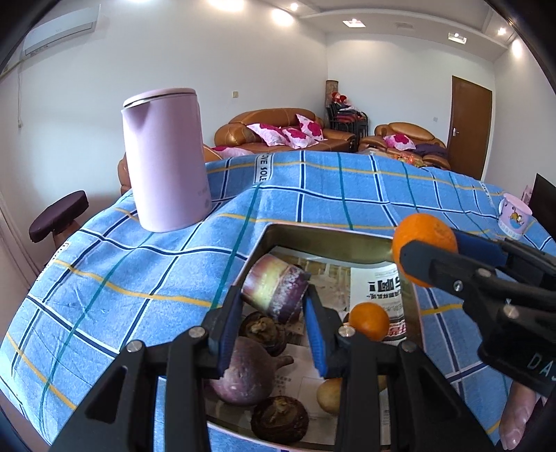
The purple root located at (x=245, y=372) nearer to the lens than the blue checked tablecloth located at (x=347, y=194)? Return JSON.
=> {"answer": true}
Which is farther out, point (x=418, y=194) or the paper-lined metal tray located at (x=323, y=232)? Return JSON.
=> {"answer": "point (x=418, y=194)"}
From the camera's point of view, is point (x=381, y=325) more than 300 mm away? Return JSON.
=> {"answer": false}
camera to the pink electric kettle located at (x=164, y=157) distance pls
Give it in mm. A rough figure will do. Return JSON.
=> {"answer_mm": 254}
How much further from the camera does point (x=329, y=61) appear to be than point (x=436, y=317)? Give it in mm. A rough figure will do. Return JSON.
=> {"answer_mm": 3039}
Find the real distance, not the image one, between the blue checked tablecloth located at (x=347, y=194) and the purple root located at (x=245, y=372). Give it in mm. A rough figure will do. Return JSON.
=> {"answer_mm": 347}
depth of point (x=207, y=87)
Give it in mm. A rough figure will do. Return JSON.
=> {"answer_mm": 1918}
